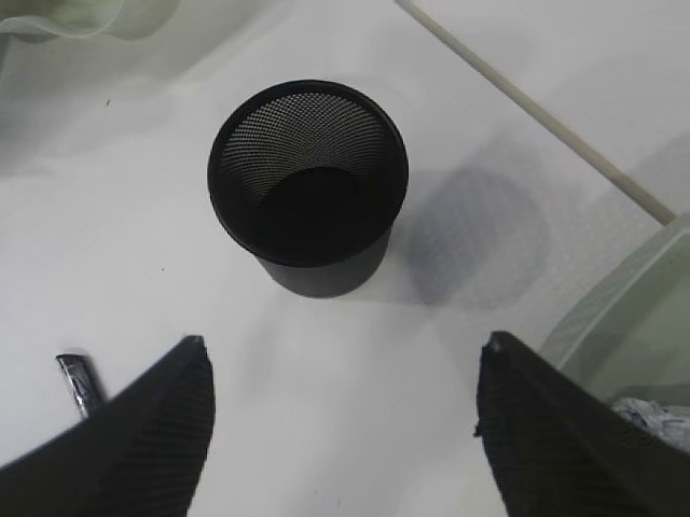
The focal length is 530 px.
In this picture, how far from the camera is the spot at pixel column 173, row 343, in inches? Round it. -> 12 in
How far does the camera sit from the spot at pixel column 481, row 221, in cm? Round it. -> 32 cm
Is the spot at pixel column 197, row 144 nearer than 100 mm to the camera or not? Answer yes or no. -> No
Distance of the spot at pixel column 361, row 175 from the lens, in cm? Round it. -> 31 cm
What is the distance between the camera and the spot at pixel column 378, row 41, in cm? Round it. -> 35 cm
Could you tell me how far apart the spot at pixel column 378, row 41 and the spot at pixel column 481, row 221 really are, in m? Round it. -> 0.14 m
